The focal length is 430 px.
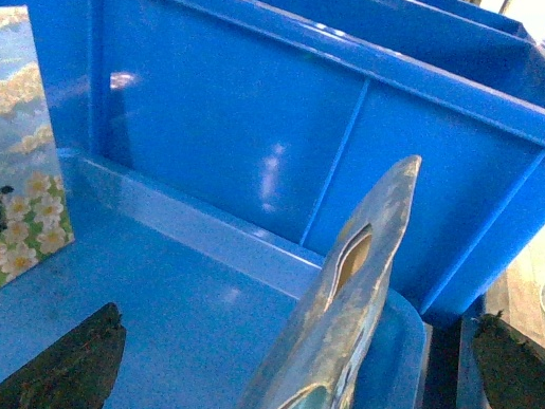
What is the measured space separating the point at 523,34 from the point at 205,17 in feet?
1.872

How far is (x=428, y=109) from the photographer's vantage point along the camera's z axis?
234mm

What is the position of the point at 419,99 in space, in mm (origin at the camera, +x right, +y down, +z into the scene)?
(79, -57, 232)

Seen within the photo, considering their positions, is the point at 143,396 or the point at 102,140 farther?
the point at 102,140

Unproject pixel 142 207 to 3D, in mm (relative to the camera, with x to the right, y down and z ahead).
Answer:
(-103, 3, 332)

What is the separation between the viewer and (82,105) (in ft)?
1.058

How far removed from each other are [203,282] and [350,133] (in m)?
0.145

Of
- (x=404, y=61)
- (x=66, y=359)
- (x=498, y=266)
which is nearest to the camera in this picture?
(x=66, y=359)

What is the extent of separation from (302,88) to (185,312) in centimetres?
16.1

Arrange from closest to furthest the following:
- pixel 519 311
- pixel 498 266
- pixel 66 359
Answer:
pixel 66 359
pixel 498 266
pixel 519 311

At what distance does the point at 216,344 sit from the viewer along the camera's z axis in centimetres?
26.3

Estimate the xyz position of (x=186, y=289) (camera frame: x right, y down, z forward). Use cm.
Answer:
(-6.0, 6.0, 29.4)

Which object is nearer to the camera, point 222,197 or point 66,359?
point 66,359

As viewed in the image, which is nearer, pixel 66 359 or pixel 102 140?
pixel 66 359

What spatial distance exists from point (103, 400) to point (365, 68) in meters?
0.201

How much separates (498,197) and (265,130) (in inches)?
5.67

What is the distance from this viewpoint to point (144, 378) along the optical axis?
23.3cm

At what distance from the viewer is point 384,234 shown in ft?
0.431

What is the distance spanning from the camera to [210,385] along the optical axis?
24.0 cm

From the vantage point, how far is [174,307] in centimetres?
27.8

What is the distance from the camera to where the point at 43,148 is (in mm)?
256

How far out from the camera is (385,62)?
224 millimetres
